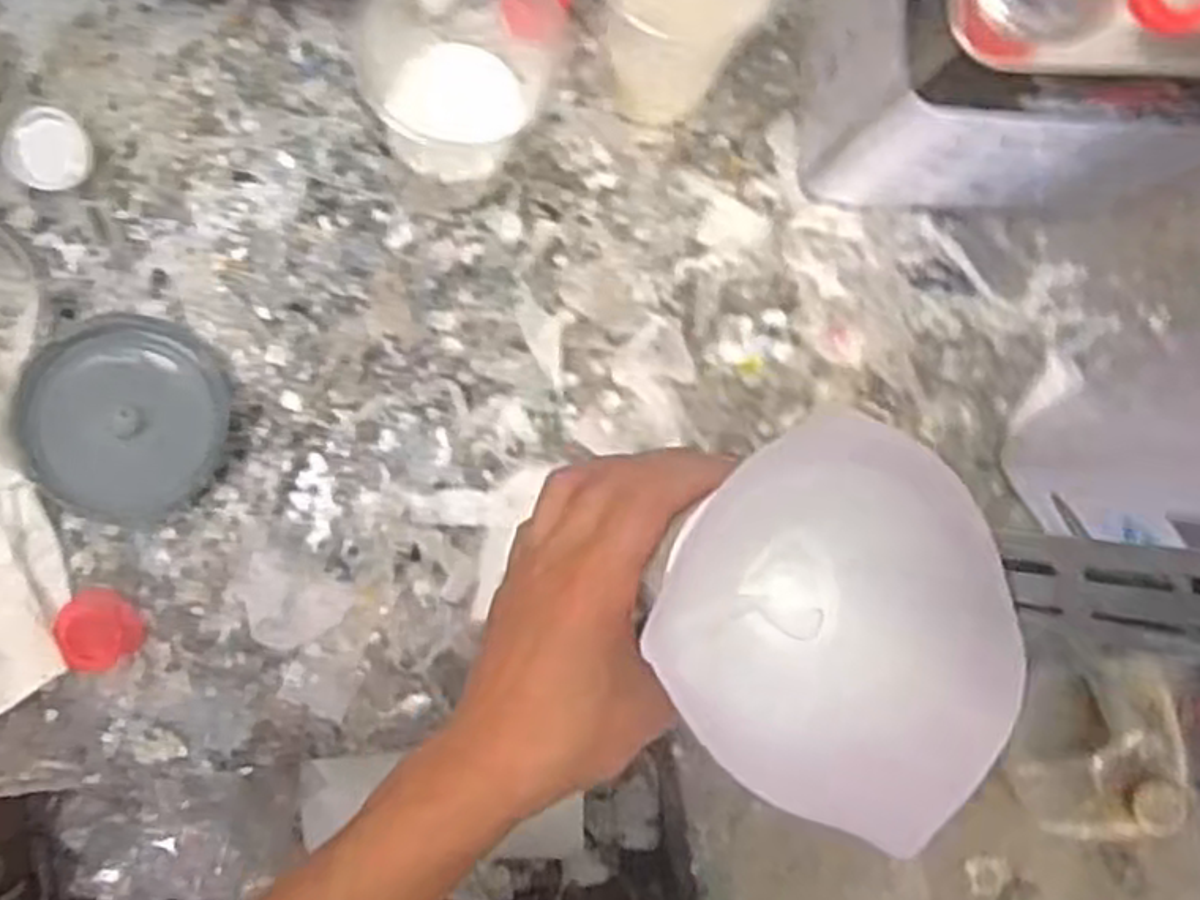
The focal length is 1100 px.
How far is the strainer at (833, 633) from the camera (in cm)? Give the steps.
Edge pixels: (709, 493), (990, 774)
Actual size: about 13.8 cm
Apparent size = sqrt((990 - 709)^2 + (774 - 493)^2) = 397 px
Depth = focal length * actual size / apparent size = 1100 * 13.8 / 397 = 38.2 cm
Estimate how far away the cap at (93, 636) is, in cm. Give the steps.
Edge pixels: (52, 631), (146, 631)
Actual size: about 4.8 cm
Apparent size = 146 - 52 = 94 px
Depth = focal length * actual size / apparent size = 1100 * 4.8 / 94 = 56.2 cm
